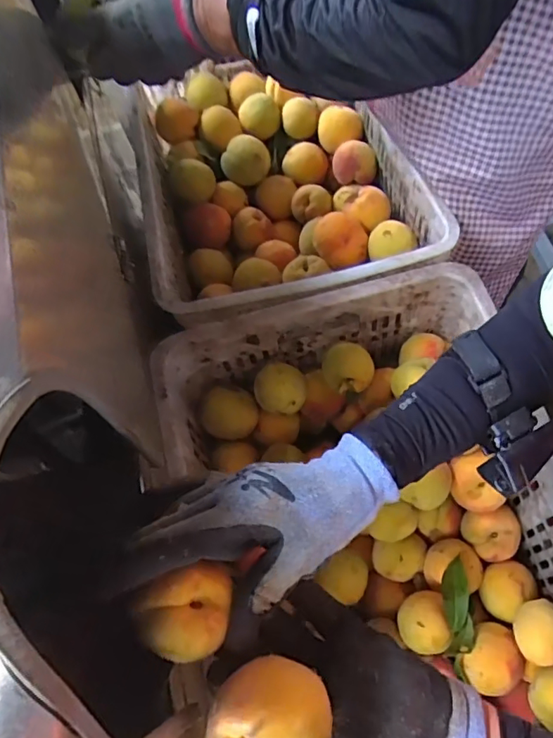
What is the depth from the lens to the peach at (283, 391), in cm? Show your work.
Edge pixels: (253, 388), (306, 388)
Real size across the line of sight ≈ 6.4 cm
Size in the image = 306 - 253 = 53 px
Focal length ≈ 520 px
Depth = focal length × real size / size in the image = 520 × 6.4 / 53 = 62.8 cm
